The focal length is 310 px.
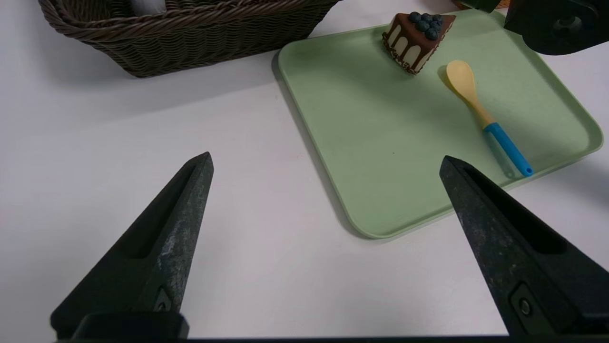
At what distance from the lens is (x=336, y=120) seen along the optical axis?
364mm

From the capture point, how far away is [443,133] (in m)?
0.379

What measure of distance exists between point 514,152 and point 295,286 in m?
0.296

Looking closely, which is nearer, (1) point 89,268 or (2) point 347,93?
(1) point 89,268

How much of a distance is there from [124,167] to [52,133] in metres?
0.085

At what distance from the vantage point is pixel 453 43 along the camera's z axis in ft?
1.475

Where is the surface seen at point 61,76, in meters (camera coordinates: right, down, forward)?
(-0.273, -0.109, 0.341)

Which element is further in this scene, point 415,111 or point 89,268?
point 415,111

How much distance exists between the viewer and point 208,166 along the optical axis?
11.5 centimetres

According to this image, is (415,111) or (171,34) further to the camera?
(415,111)

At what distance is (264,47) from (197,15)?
12.2 centimetres

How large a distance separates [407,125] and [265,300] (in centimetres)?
25.8

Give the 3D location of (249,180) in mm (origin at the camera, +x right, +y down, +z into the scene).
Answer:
(-57, 7, 321)

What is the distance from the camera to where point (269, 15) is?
0.315 m

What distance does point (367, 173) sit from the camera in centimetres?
34.1

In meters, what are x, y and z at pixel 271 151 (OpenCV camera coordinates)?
(-0.036, -0.024, 0.339)

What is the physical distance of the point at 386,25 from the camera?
431mm

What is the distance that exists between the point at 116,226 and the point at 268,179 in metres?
0.150

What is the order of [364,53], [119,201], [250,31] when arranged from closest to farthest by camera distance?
1. [119,201]
2. [250,31]
3. [364,53]

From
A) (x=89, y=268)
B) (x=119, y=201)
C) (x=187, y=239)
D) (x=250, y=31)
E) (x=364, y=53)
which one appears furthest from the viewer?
(x=364, y=53)

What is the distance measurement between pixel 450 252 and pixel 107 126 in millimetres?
385

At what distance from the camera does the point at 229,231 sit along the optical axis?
29.7 cm

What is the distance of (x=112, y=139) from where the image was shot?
319mm
